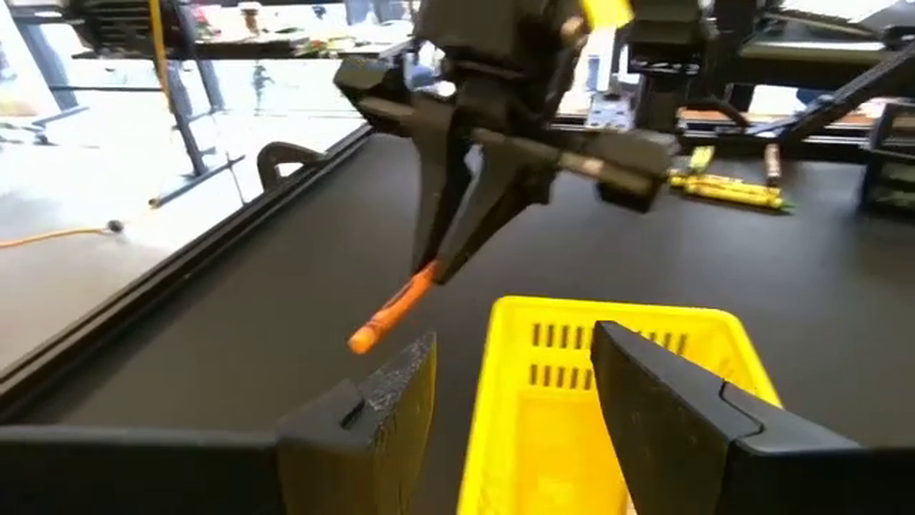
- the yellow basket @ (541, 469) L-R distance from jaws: right by 2.7cm
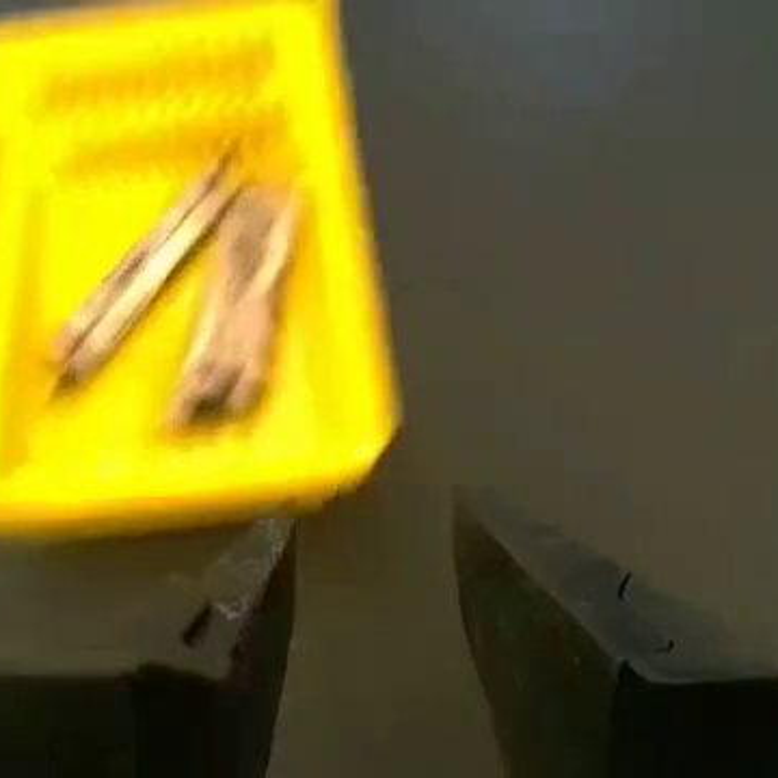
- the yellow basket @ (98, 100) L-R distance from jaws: left by 7.3cm
